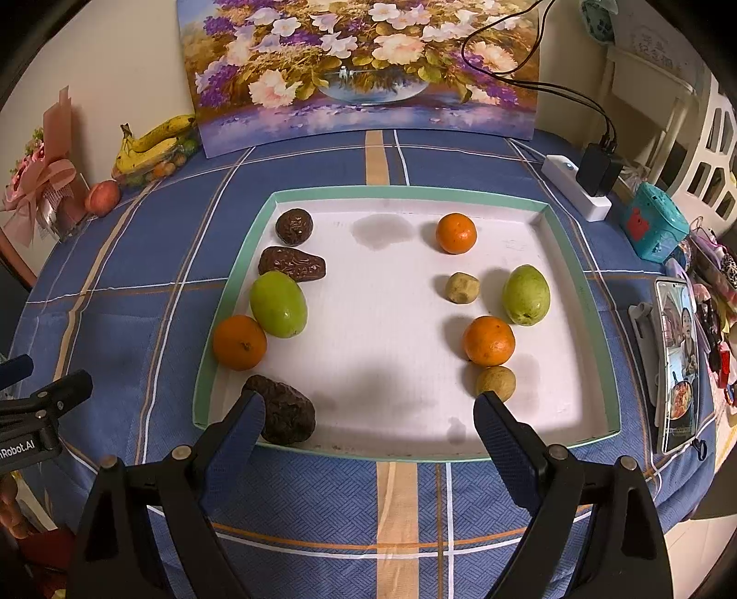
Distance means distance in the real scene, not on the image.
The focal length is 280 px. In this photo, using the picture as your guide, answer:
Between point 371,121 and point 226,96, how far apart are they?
25.0 cm

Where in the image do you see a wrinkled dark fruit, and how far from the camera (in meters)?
(283,409), 0.152 meters

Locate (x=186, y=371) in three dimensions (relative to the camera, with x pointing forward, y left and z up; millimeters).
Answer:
(199, 151, -46)

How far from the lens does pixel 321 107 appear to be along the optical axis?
35.3cm

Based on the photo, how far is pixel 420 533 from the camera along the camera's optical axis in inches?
5.28

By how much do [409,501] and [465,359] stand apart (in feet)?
0.343

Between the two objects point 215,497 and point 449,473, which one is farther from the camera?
point 449,473

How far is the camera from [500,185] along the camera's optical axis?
293 millimetres

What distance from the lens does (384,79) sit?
1.045 feet

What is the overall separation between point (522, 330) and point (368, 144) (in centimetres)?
31.8

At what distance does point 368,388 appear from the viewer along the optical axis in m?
0.185

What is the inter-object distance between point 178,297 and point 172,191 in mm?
251

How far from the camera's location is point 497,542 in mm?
123

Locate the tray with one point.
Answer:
(406, 453)

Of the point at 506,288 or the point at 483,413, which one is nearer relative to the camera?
the point at 483,413

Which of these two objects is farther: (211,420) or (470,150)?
(470,150)

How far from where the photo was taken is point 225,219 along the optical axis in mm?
289

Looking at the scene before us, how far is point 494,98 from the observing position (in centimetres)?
32.4

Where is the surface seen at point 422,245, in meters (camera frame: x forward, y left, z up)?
(0.246, -0.050, 0.064)
